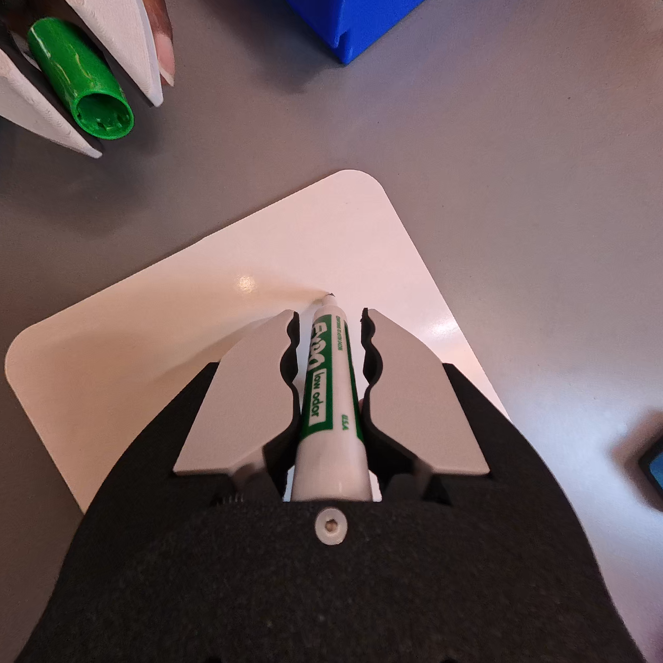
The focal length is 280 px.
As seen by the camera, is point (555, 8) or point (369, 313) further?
point (555, 8)

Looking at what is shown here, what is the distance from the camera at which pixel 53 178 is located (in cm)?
15.4

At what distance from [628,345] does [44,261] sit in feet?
1.163

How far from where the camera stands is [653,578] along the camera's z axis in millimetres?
175

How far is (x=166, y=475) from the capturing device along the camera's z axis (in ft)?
0.201

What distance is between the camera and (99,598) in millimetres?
43

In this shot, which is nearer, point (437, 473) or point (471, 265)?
point (437, 473)

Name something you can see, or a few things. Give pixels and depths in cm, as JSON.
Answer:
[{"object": "green marker cap", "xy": [80, 82], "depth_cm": 7.7}, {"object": "white whiteboard", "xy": [215, 279], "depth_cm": 15.9}, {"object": "blue bin", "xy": [351, 28], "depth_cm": 14.7}]

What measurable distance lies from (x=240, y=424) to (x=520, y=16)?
0.298m

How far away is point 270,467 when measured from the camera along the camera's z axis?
0.069 metres

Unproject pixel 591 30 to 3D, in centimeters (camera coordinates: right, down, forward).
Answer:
(17.6, -20.3, 18.8)

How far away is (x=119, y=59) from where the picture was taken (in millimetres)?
81

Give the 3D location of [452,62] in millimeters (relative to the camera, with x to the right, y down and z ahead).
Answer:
(78, -173, 178)

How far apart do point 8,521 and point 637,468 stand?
0.365 metres

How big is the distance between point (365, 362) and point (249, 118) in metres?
0.163

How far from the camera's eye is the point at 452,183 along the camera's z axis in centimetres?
17.5

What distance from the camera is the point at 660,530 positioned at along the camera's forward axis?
0.177 metres

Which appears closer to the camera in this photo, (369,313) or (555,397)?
(369,313)
